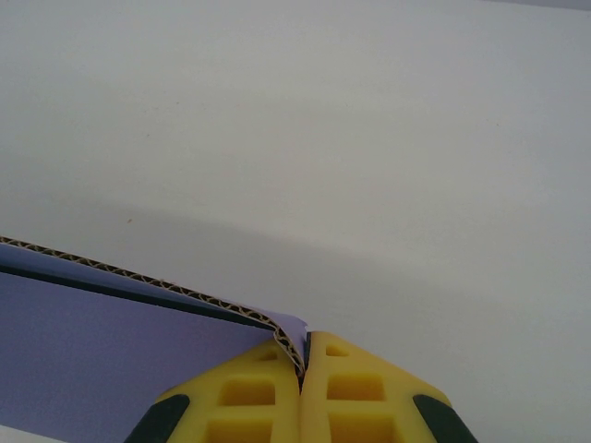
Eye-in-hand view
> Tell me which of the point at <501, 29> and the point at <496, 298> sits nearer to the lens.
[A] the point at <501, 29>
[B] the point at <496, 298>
B
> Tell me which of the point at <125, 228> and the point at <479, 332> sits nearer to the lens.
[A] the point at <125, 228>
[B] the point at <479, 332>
B
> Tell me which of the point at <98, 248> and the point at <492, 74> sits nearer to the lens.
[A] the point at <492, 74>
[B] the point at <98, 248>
B
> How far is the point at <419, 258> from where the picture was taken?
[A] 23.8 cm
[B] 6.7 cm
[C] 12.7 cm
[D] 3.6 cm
A
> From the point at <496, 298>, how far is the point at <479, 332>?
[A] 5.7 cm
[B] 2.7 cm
B
